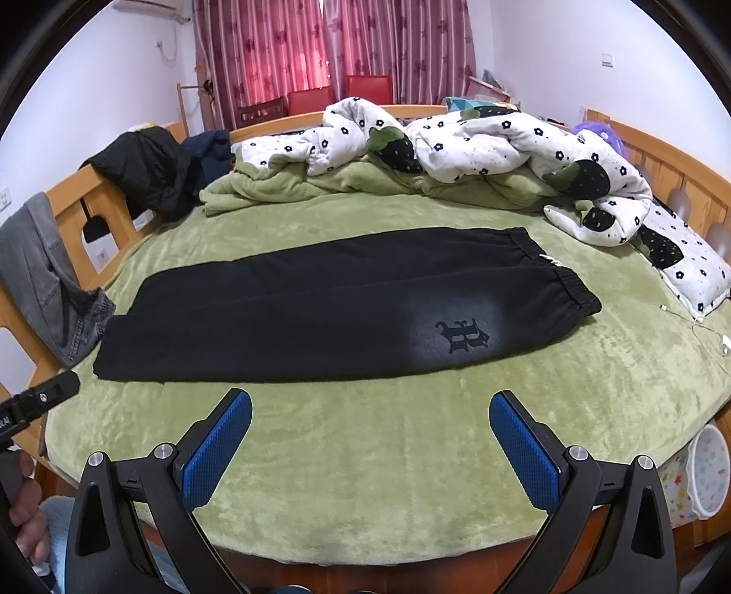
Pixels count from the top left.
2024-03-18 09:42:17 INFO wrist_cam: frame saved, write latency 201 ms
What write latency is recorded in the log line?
201 ms
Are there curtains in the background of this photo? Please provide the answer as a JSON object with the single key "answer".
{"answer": "yes"}
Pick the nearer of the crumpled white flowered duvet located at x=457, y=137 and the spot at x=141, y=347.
the spot at x=141, y=347
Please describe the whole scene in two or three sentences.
A pair of folded black trousers lies across a bed with a green cover and a wooden frame, and a white patterned duvet is bunched up behind it. Dark and grey garments hang over the frame on the left, while patterned curtains cover the window at the back. Two gripper fingers with blue pads extend into the view from below, and part of a person's hand is visible at the left edge.
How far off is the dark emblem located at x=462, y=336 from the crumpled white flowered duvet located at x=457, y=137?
58.0 centimeters
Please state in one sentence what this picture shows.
The picture shows a wide-angle view of a bedroom in which a folded garment lies on a bed, with the jaws of a gripper visible in the foreground.
